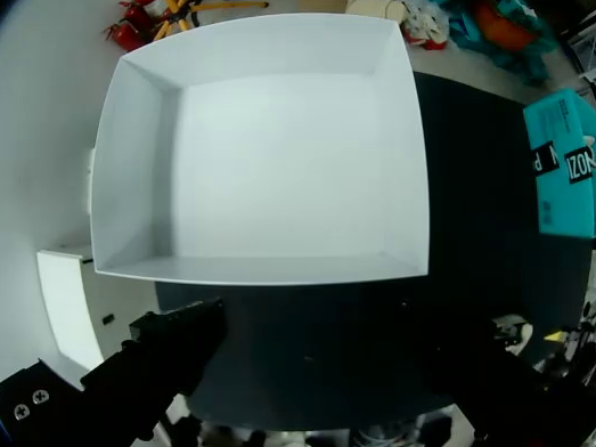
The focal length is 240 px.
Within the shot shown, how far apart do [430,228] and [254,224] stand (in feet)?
0.882

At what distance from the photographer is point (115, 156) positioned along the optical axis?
0.829 feet

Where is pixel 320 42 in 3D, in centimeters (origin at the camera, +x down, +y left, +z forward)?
(-23.9, -2.7, 25.2)

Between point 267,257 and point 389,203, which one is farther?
point 267,257

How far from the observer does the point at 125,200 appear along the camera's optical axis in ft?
0.930

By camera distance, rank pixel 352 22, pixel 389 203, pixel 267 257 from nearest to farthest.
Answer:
pixel 352 22 → pixel 389 203 → pixel 267 257

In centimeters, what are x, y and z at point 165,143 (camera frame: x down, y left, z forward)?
(-13.4, 22.6, 34.8)

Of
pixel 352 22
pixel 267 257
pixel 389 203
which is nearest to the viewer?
pixel 352 22

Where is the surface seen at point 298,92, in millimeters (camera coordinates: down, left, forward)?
(-203, 2, 337)

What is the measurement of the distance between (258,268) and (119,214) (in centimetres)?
21.5

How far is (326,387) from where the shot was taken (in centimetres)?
35.0

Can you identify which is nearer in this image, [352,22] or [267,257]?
[352,22]

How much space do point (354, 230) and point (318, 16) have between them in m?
0.292

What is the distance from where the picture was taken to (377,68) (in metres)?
0.301

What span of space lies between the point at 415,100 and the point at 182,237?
0.367 metres

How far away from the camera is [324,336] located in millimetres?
347

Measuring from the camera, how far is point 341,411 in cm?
35.1

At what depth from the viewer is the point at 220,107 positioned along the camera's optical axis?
34.3 centimetres

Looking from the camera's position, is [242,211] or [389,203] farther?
[242,211]

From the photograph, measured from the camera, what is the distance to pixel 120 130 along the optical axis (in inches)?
9.94

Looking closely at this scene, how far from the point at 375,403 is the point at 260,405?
0.218 meters

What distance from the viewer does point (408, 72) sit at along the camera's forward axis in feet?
0.651

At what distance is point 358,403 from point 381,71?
564 mm
